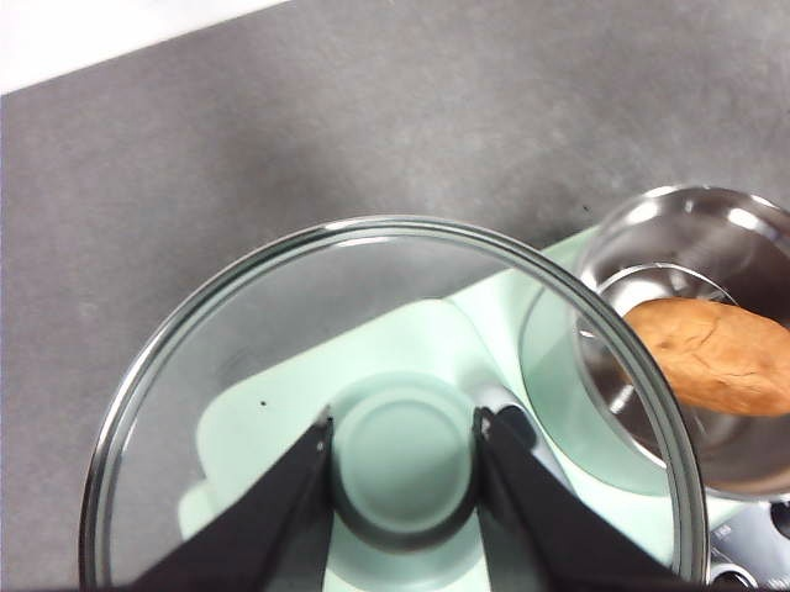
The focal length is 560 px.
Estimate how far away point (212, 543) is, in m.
0.075
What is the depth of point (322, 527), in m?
0.106
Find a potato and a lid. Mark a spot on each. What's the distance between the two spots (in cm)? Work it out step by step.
Potato: at (722, 357), depth ≈ 26.9 cm
Lid: at (385, 321), depth ≈ 31.5 cm
Difference across the image ≈ 16.3 cm
Depth difference = 31.5 - 26.9 = 4.6 cm
Distance = √(difference across the image² + depth difference²) = √(16.3² + 4.6²) = 16.9 cm
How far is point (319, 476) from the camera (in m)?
0.098
